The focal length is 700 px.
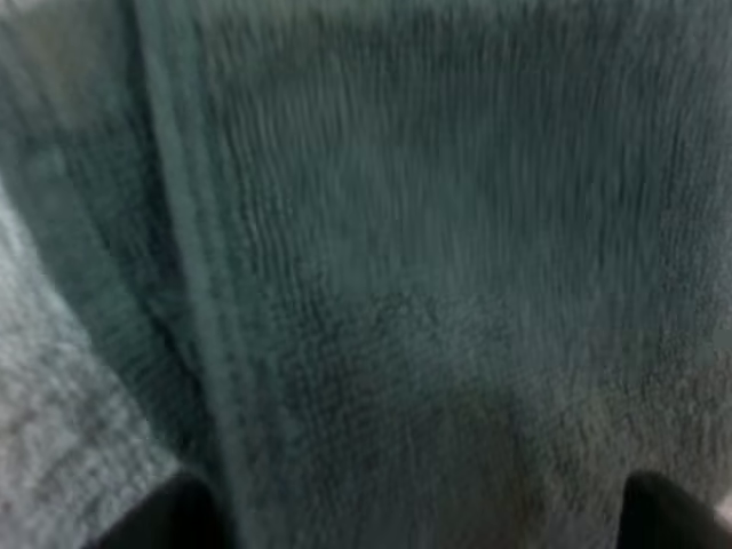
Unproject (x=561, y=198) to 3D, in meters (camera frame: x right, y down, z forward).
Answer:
(0.032, -0.015, 0.122)

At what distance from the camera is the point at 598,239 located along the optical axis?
0.414 ft

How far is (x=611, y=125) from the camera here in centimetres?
12.4

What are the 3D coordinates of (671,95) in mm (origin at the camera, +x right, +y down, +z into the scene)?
(54, -35, 130)

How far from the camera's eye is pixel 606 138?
12.4cm

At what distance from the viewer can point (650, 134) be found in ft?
0.419

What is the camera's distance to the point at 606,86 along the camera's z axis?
0.122m

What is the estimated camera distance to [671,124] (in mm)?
130

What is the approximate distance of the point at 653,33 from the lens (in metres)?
0.126

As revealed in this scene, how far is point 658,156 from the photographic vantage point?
130mm

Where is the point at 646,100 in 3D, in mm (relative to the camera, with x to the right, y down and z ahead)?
(48, -34, 126)

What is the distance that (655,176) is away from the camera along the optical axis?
13.0 centimetres
